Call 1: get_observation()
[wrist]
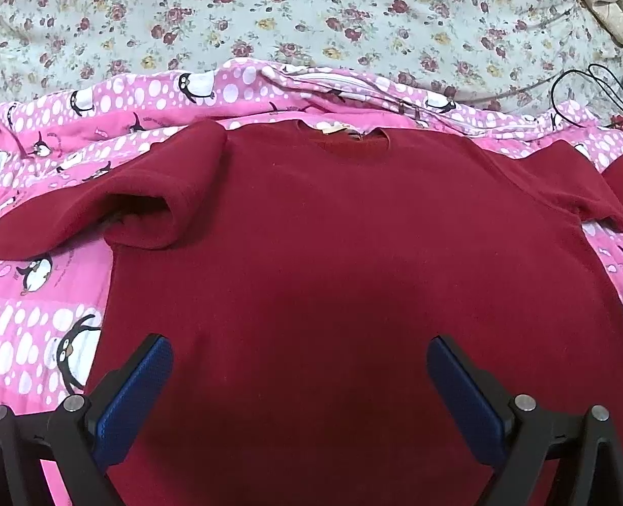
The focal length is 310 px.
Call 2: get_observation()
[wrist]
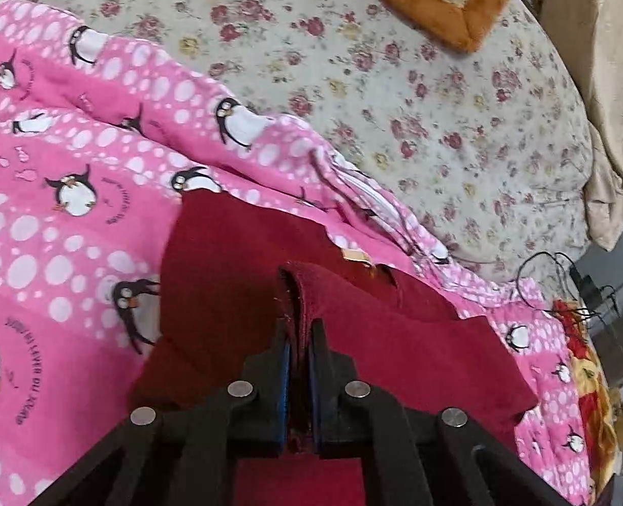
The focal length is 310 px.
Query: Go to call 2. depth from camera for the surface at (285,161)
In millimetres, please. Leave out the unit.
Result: 304
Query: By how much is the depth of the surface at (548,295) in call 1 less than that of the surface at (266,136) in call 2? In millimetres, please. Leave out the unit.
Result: 114
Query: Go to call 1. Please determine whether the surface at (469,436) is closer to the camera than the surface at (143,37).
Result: yep
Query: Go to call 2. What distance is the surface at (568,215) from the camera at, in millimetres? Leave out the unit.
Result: 561
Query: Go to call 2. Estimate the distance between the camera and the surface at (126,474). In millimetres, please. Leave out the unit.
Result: 44
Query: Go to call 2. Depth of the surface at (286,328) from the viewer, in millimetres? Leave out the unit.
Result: 110
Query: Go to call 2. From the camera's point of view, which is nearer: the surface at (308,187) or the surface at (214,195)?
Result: surface at (214,195)
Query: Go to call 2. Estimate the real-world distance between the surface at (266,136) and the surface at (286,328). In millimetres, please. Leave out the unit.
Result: 219
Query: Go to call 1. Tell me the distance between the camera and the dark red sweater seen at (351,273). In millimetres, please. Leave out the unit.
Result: 179
